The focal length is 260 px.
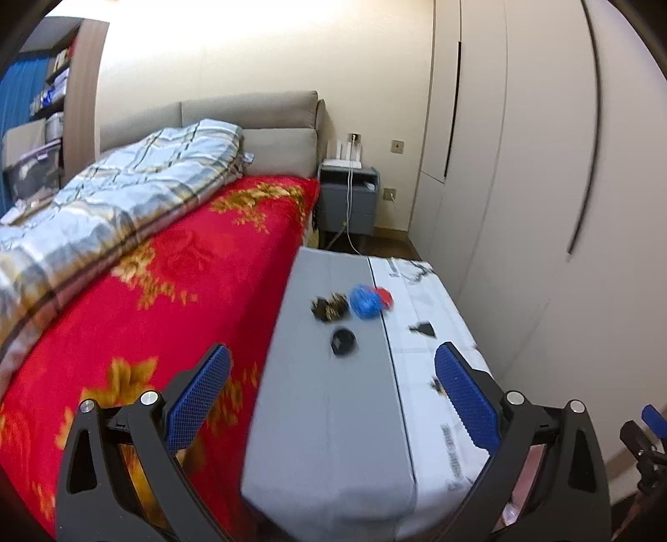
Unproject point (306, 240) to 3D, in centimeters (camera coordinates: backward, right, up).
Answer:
(-111.0, -11.9, 13.8)

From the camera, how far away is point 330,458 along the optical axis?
303 millimetres

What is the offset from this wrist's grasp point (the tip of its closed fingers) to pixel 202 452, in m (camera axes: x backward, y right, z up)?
(-0.085, -0.154, -0.176)

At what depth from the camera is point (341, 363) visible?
0.47 meters

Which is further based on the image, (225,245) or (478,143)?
(478,143)

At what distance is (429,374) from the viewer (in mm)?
454

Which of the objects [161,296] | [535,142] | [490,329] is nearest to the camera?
[161,296]

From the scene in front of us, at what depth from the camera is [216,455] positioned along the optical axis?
0.23 m

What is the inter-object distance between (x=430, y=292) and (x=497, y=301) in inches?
10.28

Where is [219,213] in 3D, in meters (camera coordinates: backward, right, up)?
(-0.768, -0.373, 0.194)

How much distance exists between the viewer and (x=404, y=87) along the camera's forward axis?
132.2cm

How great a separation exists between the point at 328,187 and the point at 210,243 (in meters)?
0.90

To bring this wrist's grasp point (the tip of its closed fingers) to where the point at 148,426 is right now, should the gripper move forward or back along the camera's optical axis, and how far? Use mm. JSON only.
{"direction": "back", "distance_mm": 82}

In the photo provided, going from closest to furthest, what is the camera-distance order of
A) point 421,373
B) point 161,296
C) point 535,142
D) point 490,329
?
point 161,296 → point 421,373 → point 535,142 → point 490,329

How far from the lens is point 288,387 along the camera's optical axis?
1.349 feet

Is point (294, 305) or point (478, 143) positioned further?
point (478, 143)

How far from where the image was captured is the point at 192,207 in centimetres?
74.9

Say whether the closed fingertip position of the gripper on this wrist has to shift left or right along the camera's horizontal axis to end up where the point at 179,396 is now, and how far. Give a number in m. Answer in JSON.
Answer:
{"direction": "left", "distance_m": 0.051}

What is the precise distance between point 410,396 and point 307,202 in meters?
0.96

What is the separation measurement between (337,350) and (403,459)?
9.60 inches

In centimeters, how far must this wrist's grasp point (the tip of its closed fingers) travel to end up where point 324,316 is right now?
43.7

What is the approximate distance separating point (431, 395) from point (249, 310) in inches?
14.49

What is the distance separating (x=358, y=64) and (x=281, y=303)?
1.57 meters

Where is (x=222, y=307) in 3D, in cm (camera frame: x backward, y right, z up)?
(-39.6, -18.4, -5.9)

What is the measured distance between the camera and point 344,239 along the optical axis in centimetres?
151.6

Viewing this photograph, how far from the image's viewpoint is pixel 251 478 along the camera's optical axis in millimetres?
258

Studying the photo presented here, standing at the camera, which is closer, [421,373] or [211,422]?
[211,422]
